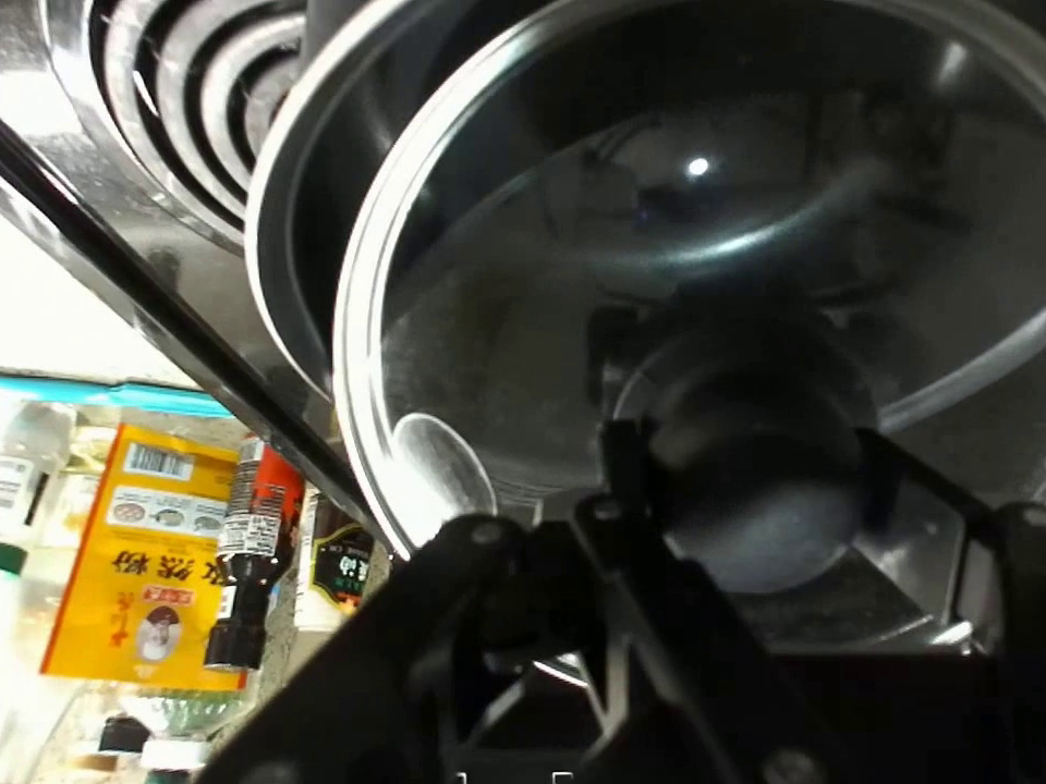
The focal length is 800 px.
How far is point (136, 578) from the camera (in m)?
0.534
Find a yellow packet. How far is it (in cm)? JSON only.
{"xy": [138, 611], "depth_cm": 52.7}
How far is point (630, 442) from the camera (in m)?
0.153
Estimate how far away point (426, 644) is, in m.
0.094
